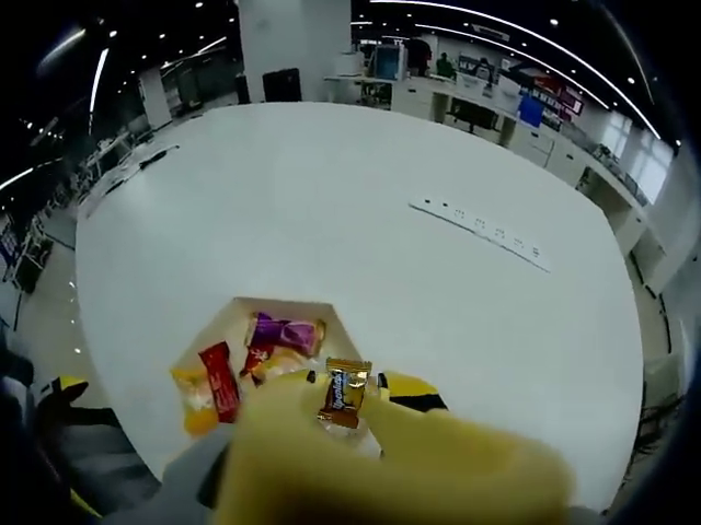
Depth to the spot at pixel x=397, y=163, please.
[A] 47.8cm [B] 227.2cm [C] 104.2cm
[A]

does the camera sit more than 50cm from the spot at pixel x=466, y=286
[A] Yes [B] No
[B]

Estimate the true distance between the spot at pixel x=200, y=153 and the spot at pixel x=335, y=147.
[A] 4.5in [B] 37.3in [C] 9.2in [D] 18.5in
[D]

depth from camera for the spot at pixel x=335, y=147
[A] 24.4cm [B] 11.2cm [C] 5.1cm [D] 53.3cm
[D]

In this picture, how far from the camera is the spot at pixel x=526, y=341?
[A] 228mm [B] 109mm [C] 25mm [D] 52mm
[A]

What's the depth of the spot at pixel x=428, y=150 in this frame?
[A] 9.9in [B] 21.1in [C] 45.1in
[B]

